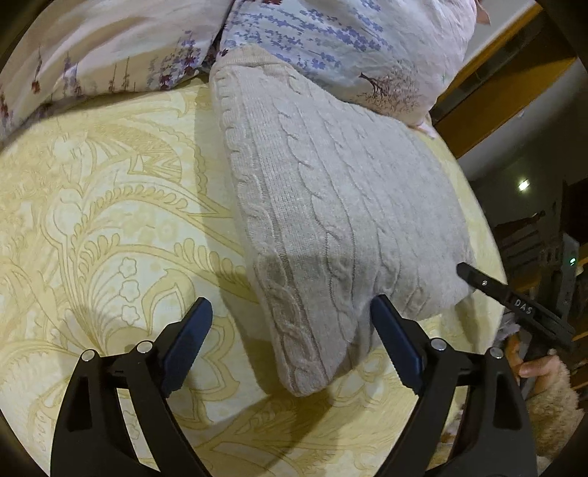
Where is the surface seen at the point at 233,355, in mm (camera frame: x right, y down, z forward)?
(-28, 55, 95)

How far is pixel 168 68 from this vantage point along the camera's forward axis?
0.399 feet

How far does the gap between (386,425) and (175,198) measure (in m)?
0.191

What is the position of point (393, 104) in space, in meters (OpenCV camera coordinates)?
(0.144, -0.195, 0.263)

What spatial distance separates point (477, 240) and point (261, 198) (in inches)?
15.31

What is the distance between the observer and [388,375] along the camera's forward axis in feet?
0.409

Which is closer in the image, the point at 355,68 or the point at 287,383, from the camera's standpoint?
the point at 287,383

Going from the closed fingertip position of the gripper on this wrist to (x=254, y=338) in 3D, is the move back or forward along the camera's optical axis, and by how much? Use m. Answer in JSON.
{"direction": "back", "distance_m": 0.027}

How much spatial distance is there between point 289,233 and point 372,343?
0.074m

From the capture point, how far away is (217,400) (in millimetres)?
82

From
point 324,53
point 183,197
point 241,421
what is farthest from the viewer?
point 324,53

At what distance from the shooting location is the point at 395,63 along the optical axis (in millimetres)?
185

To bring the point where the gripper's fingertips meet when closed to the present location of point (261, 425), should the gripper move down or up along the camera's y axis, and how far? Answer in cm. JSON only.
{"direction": "down", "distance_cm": 5.7}

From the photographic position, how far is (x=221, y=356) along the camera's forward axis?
93 mm

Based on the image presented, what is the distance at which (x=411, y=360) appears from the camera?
0.065 meters

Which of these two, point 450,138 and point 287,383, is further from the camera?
point 450,138

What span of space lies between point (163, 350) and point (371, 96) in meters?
0.316

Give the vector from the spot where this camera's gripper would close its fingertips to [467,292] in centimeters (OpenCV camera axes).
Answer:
(16.0, 1.4, 2.9)

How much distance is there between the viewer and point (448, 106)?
3.530 ft

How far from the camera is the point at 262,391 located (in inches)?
3.67

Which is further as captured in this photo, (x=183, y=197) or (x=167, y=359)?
(x=183, y=197)

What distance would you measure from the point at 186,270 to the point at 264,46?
176 millimetres

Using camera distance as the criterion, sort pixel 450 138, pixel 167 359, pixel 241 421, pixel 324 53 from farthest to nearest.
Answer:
pixel 450 138, pixel 324 53, pixel 241 421, pixel 167 359

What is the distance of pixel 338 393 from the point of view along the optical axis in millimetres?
107

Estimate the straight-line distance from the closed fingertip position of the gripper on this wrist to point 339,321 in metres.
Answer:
0.040

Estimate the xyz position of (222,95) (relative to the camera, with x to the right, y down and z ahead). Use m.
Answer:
(-0.043, -0.088, 0.114)

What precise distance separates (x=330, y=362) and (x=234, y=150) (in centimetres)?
11.2
